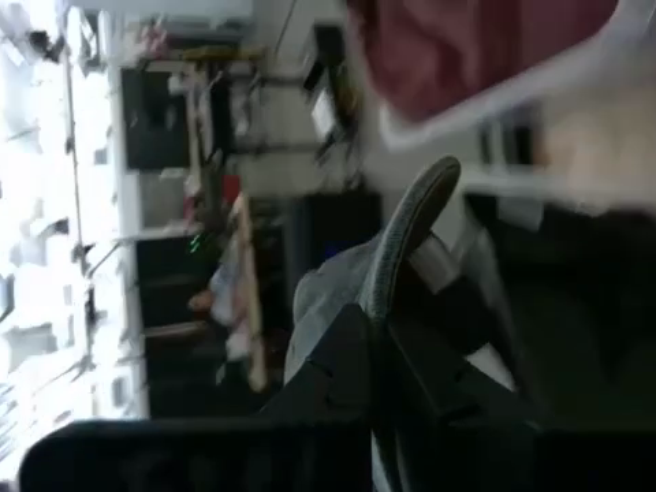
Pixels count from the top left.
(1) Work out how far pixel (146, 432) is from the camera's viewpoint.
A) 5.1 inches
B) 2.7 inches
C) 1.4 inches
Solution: C
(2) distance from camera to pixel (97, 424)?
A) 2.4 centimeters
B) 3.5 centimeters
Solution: B
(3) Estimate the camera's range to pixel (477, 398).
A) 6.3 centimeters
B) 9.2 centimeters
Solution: A
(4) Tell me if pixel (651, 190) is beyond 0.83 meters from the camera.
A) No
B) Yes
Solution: A
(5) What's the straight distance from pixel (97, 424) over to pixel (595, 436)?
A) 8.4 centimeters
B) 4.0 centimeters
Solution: B
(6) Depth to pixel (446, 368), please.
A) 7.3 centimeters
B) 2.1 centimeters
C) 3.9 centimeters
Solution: A
